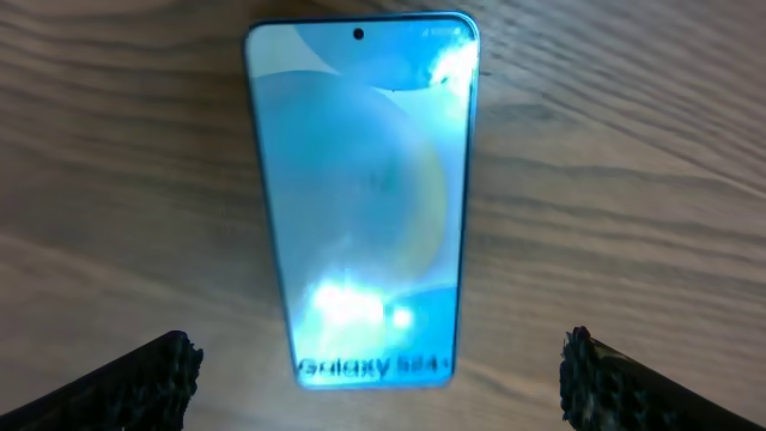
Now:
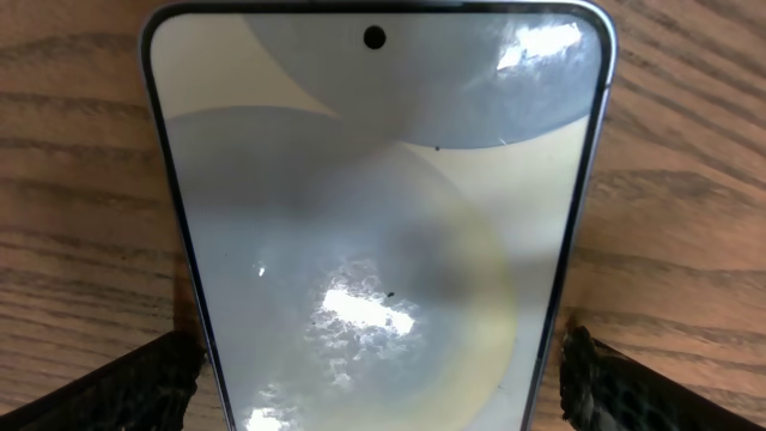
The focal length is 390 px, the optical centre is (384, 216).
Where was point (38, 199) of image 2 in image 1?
[170, 131]
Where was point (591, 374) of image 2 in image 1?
on the gripper
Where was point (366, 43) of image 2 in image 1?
[355, 36]
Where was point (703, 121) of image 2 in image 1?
[539, 74]
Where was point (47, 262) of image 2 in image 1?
[170, 171]
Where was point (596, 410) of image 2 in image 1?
on the gripper
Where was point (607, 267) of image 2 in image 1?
[500, 165]
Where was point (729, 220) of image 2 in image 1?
[566, 134]
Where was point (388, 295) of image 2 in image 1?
[371, 183]
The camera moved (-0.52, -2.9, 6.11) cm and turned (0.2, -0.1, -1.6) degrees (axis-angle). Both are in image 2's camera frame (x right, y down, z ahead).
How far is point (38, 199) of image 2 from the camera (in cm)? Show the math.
In image 1: (170, 131)
Lens distortion: small
Without the rotation = (170, 131) rotated by (-0.2, 0.1, 1.6) degrees = (173, 127)
Disparity in x = 173 − 38 = 135 px
Pixels from centre = 173 − 384 = -211 px
Depth = (focal length × move right − pixels from centre × move ahead) ÷ disparity = (390 × (-0.52) − (-211) × 6.11) ÷ 135 = (-202.8 − (-1289.21)) ÷ 135 = 1086.41 ÷ 135 = 8.0 cm
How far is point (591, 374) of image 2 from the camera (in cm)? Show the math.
In image 1: it moves with the camera, so can't triangulate
Estimated depth ≈ 8.6 cm
